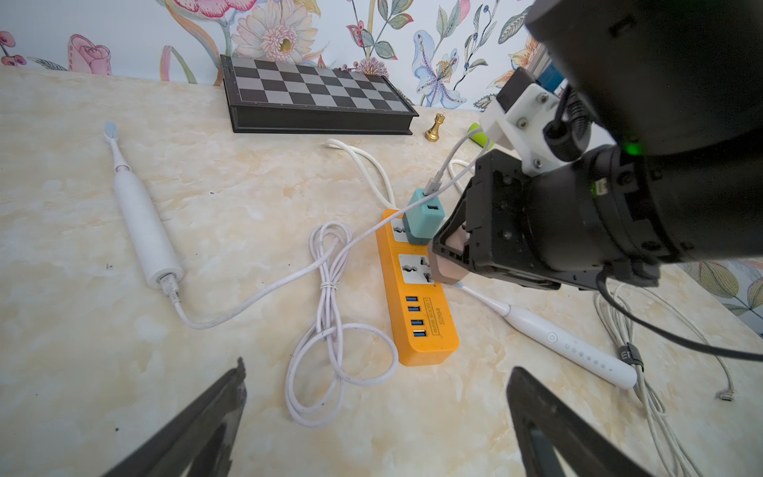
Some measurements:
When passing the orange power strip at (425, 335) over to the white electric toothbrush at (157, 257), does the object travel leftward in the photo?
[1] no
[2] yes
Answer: [2]
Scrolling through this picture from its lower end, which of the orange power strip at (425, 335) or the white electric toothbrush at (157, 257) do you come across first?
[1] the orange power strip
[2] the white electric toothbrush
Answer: [1]
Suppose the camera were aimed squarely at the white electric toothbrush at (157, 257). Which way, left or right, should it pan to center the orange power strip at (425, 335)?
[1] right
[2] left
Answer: [1]
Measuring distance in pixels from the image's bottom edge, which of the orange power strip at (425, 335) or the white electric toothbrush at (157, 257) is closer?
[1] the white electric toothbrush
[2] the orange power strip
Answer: [2]
